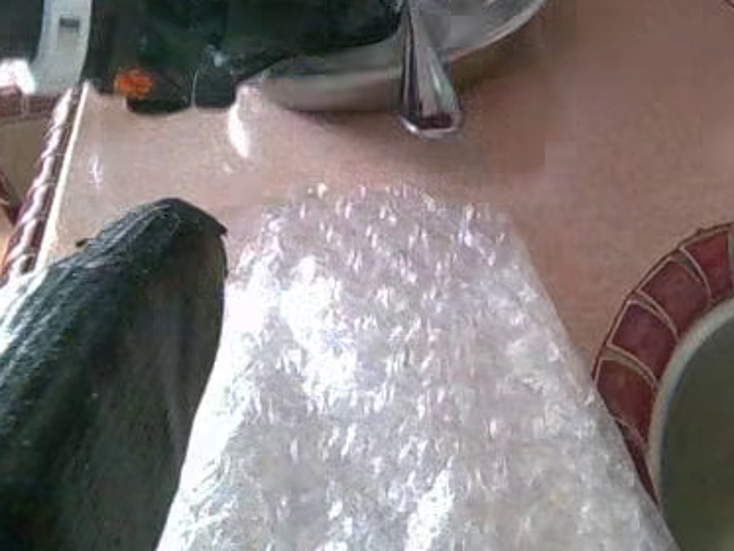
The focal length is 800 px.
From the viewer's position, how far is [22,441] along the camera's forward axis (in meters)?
0.062

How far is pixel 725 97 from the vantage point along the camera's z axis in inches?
10.91

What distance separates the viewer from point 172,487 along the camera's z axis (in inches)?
3.41

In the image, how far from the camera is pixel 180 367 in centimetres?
8.6

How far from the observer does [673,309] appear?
0.220 m

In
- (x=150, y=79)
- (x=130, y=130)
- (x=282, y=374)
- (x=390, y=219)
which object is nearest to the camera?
(x=282, y=374)

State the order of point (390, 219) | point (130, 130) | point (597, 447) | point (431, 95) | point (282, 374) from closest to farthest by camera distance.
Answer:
point (597, 447), point (282, 374), point (390, 219), point (431, 95), point (130, 130)

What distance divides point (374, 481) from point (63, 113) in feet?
0.857

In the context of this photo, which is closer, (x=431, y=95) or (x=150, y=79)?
(x=150, y=79)

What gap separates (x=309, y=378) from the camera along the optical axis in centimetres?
17.5

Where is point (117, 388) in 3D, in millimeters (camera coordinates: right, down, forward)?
(-21, 10, 71)

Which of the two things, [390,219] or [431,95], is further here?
[431,95]

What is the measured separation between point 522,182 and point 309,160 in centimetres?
8.0

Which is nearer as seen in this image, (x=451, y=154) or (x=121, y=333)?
(x=121, y=333)

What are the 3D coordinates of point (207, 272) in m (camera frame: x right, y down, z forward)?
(-0.019, -0.001, 0.096)

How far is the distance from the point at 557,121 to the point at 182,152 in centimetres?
14.6

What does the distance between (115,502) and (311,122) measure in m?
0.250

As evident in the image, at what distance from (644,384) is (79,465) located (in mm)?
170

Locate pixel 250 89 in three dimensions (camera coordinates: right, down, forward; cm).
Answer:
(-5.0, -8.1, 33.5)

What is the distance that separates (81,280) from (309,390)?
9.9 centimetres

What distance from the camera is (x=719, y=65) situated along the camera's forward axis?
292mm

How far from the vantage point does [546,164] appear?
26.6cm

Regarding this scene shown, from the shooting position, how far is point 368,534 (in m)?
0.146
